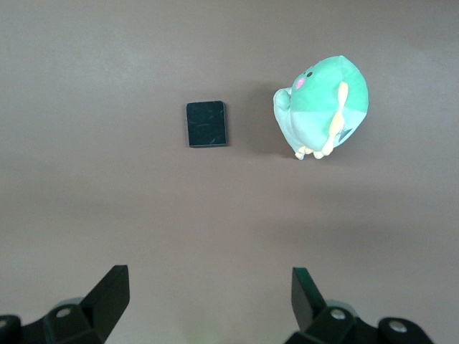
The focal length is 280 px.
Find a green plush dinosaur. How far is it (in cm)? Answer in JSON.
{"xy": [323, 107], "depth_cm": 35.4}
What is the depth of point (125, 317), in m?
0.623
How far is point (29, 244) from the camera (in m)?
0.594
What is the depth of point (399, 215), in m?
0.561
